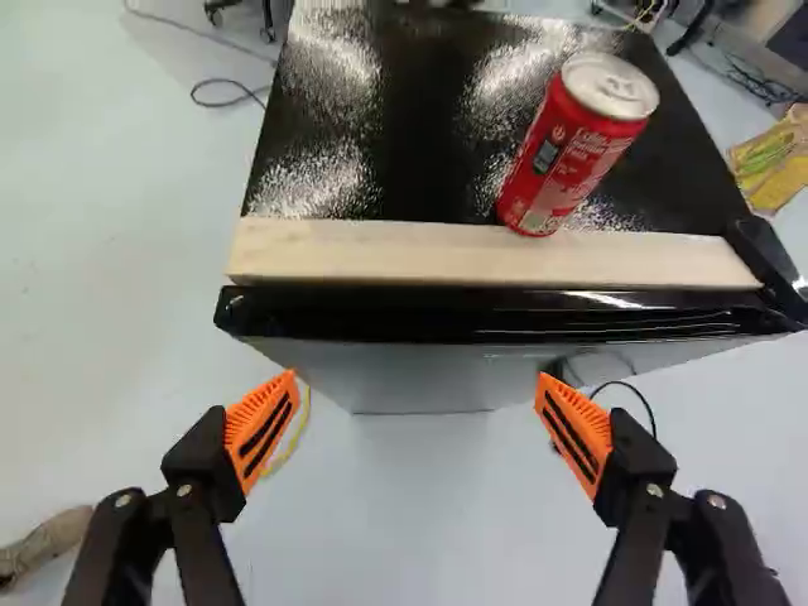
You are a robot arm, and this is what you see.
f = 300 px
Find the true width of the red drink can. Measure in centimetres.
5.5
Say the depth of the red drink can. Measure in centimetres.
16.6
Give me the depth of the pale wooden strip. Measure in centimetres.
23.4
